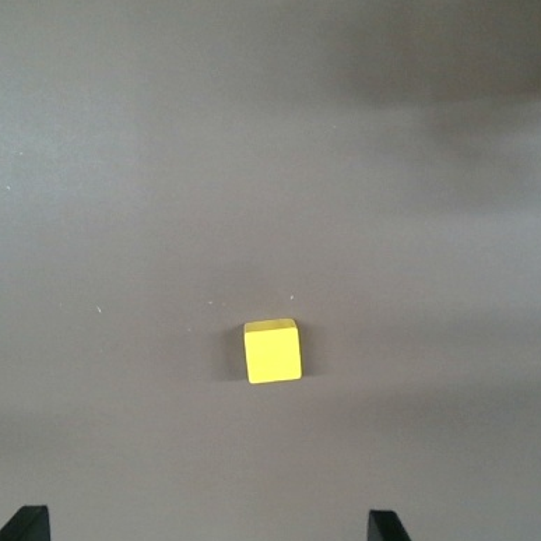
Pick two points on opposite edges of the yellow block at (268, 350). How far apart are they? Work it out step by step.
True size ≈ 4.9 cm
Edge pixels: (247, 353), (299, 348)
Size in the image = sqrt((299 - 247)^2 + (353 - 348)^2) = 52 px
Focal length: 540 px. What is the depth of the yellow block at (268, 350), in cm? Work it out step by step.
Depth = focal length * true size / size in the image = 540 * 4.9 / 52 = 50.9 cm
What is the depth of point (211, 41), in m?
0.493
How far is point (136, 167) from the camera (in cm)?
51.5
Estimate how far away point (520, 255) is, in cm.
53.0
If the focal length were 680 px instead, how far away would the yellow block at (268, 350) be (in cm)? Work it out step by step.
Depth = focal length * true size / size in the image = 680 * 4.9 / 52 = 64.1 cm
